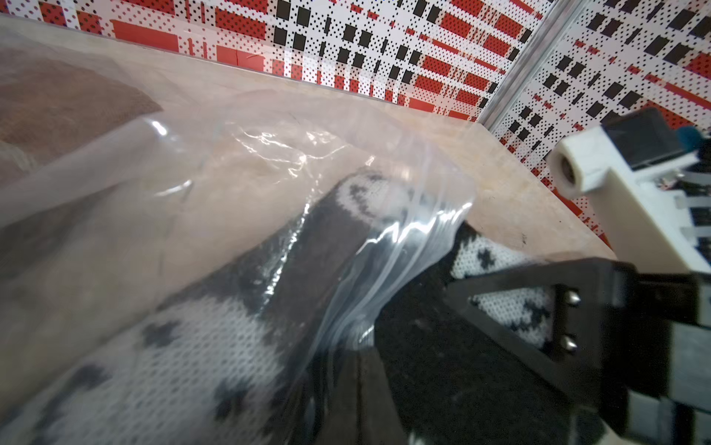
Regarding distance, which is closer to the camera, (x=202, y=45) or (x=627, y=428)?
(x=627, y=428)

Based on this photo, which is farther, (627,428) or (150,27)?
(150,27)

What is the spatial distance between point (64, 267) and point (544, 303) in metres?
0.264

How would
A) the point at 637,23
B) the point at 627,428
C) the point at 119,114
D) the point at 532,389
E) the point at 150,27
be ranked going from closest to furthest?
the point at 627,428 < the point at 532,389 < the point at 119,114 < the point at 150,27 < the point at 637,23

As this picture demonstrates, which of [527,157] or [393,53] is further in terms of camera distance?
[527,157]

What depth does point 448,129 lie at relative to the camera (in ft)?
1.635

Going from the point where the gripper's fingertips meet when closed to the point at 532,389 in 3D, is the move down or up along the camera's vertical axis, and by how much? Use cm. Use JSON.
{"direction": "down", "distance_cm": 2.8}

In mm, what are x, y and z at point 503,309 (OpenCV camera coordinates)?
(84, 48, 143)

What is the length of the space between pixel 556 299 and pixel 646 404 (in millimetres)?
47

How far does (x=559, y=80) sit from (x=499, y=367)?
641 millimetres

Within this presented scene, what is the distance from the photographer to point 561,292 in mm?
132

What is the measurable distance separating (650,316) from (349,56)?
0.492 m

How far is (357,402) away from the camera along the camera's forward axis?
6.9 centimetres

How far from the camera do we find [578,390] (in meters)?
0.115

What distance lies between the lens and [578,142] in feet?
0.463

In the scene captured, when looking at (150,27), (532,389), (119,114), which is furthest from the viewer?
(150,27)

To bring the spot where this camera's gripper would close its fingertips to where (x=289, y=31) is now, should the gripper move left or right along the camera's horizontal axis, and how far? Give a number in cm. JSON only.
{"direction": "left", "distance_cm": 10.9}

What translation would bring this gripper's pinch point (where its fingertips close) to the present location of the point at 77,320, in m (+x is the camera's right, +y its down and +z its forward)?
(-0.139, -0.004, 0.028)

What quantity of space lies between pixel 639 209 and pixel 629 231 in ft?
0.045

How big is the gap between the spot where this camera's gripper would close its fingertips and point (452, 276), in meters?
0.083

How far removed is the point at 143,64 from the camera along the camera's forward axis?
278 millimetres

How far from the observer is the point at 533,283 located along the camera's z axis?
5.34 inches

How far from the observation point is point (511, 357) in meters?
0.131

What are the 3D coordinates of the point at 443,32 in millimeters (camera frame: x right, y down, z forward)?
(165, -337, 478)

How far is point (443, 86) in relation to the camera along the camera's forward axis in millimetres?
559

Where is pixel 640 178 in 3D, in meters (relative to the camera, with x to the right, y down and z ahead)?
(0.144, -0.020, 0.127)
